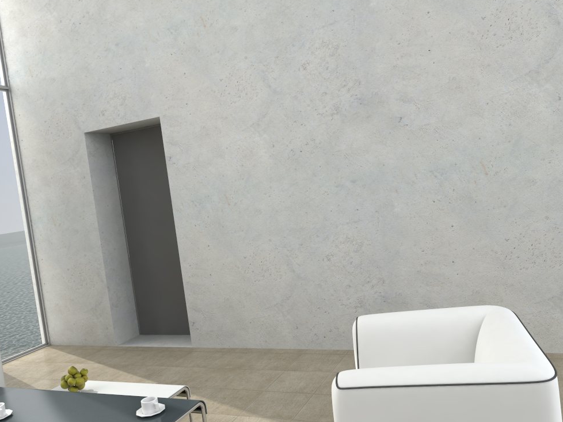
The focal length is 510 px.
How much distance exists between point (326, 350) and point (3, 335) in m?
3.18

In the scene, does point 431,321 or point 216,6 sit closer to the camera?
point 431,321

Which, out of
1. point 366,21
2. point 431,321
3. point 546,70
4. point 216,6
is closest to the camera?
point 431,321

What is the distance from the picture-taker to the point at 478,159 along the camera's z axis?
351 cm

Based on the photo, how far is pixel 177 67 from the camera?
4.42 m

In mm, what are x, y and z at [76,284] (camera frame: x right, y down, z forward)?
(-2063, 743, 5151)

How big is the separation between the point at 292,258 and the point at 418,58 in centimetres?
179

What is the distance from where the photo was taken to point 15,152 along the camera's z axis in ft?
17.3

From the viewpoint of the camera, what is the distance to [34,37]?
5047 mm

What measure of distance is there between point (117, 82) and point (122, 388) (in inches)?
111

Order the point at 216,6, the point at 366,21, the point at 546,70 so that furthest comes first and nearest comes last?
the point at 216,6 > the point at 366,21 > the point at 546,70

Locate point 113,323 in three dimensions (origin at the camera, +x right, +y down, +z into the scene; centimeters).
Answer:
(-165, 111, 501)

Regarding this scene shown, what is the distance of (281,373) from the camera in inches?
146

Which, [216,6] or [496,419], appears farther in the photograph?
[216,6]

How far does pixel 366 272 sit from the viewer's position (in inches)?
154

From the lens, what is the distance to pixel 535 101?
3.33m

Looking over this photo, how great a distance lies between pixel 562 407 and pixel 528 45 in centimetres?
221

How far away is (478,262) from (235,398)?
1.91 meters

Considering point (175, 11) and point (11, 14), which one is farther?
point (11, 14)

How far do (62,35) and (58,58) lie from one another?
0.72ft

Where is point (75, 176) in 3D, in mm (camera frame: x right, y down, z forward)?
(-2017, -339, 5013)

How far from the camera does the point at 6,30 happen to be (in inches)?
205

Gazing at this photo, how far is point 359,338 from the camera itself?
7.58 ft
